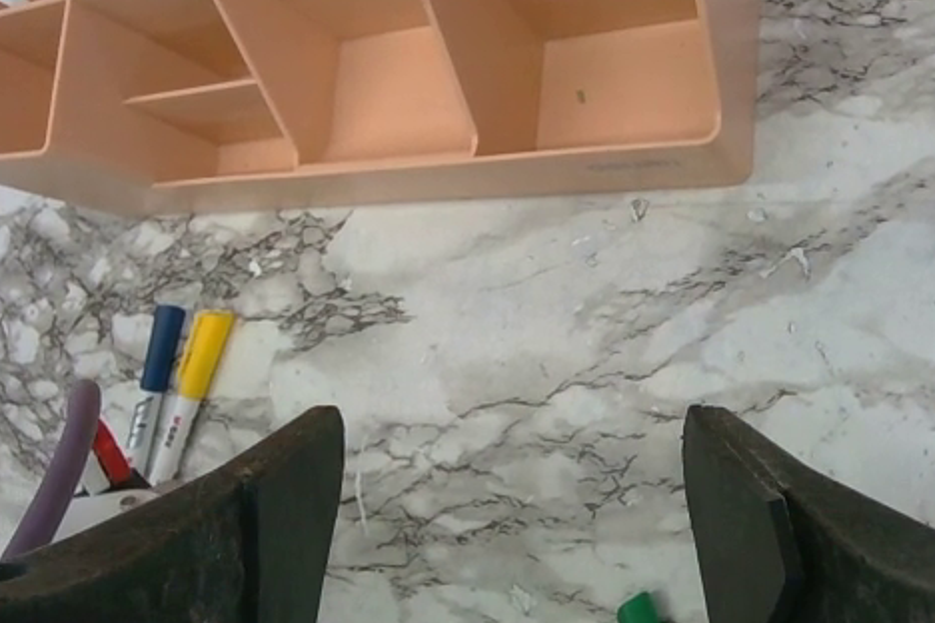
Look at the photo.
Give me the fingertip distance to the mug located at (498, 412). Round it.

no mug in this image

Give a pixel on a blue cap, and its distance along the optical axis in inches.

(160, 348), 14in

